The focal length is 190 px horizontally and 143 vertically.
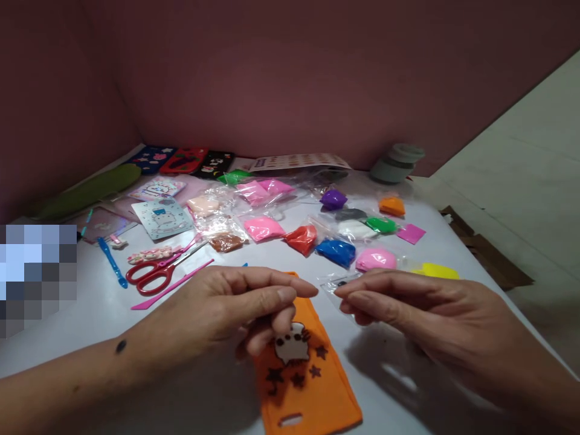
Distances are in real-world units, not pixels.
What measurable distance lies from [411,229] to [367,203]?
9.6 cm

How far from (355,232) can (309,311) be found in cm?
17.0

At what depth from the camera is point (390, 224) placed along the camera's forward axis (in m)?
0.368

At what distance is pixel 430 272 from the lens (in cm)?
29.4

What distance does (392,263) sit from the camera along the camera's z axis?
10.66 inches

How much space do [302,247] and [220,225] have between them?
0.131 m

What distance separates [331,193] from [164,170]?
0.348m

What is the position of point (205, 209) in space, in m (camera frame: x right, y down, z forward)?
(-0.142, -0.019, 0.303)

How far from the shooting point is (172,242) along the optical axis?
0.247 metres

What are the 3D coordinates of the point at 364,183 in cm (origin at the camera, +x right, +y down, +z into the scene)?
(17.1, -10.8, 48.4)

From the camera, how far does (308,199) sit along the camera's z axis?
1.296 feet

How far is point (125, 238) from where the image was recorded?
0.772 feet

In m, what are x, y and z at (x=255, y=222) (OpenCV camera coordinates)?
(-0.057, 0.011, 0.309)

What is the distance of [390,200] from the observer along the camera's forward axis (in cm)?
40.4

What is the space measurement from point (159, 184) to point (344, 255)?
349 millimetres

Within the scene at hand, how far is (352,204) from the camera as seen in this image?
0.407 metres

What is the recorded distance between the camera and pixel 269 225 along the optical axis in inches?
12.09
